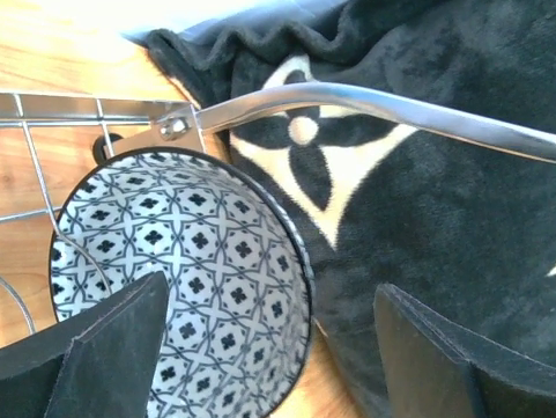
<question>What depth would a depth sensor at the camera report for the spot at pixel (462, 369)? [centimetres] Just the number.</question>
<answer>8.0</answer>
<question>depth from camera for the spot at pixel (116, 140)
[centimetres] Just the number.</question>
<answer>26.4</answer>
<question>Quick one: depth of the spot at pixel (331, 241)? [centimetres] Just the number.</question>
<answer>31.5</answer>
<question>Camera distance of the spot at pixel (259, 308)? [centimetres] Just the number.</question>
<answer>18.2</answer>
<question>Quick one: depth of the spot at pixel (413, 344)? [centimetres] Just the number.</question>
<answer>10.8</answer>
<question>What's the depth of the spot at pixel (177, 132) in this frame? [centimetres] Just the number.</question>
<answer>22.5</answer>
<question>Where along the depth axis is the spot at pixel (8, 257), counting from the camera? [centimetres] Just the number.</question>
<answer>20.7</answer>
